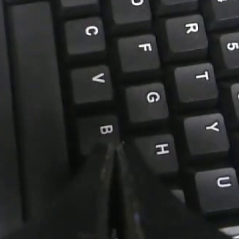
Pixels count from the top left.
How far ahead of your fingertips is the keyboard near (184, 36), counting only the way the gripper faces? 3.3cm
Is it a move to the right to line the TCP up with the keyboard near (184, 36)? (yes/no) Yes
